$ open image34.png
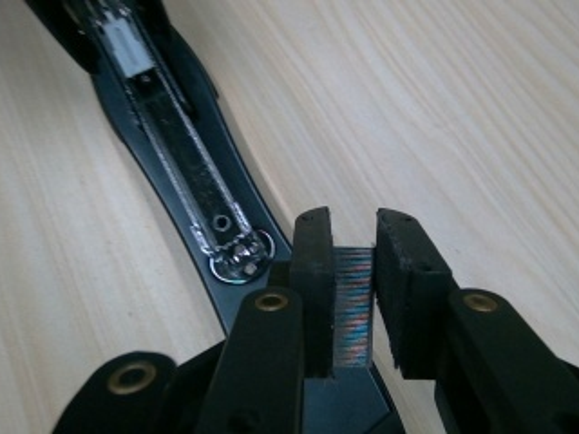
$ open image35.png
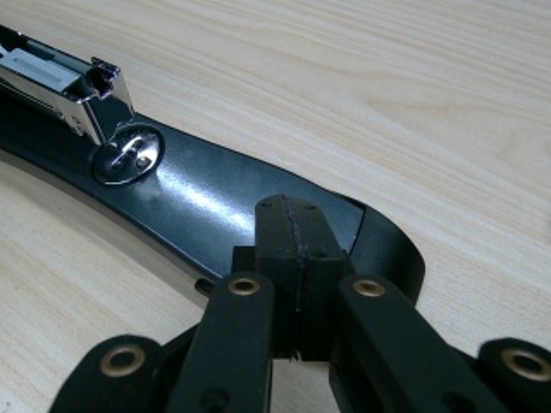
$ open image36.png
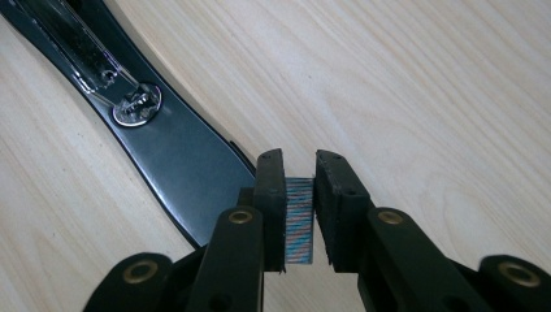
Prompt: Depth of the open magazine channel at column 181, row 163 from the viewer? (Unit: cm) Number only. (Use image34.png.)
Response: 17.1

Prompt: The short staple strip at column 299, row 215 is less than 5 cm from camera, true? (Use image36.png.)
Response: No

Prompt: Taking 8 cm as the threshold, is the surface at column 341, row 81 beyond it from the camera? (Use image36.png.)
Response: Yes

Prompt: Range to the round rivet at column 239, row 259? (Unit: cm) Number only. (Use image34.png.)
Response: 16.5

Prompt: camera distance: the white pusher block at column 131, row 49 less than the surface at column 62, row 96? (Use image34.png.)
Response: Yes

